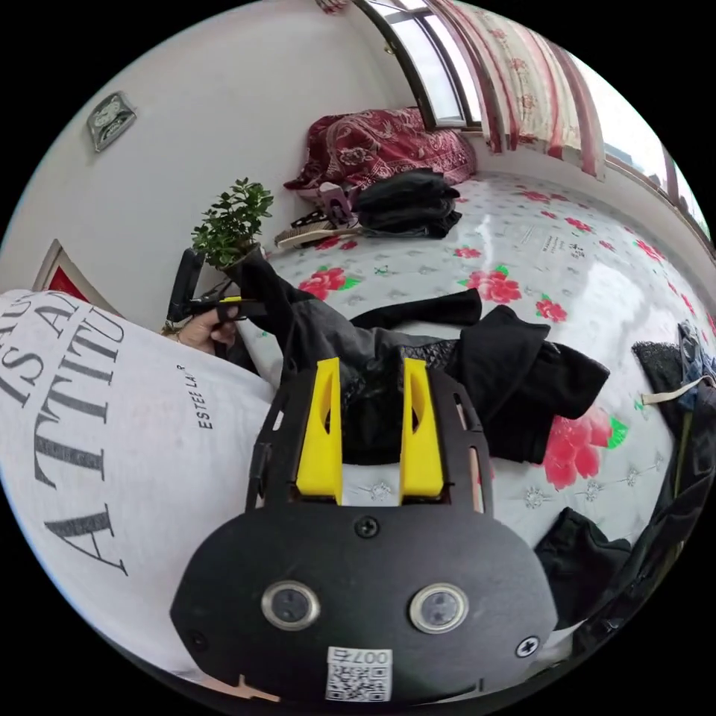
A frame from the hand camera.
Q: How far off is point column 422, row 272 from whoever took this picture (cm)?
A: 59.0 centimetres
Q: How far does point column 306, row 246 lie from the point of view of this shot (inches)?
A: 40.3 inches
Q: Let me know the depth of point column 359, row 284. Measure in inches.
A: 25.6 inches
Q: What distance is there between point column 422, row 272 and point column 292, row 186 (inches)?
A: 46.0 inches
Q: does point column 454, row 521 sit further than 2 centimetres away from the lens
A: yes
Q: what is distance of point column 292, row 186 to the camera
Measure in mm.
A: 1033 millimetres
